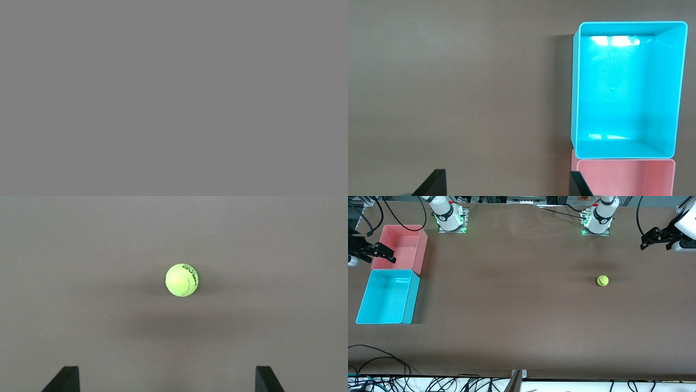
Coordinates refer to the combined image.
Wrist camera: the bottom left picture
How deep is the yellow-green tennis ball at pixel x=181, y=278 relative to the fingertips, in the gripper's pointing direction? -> 0.417 meters
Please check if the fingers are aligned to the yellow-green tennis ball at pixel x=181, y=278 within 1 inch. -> yes
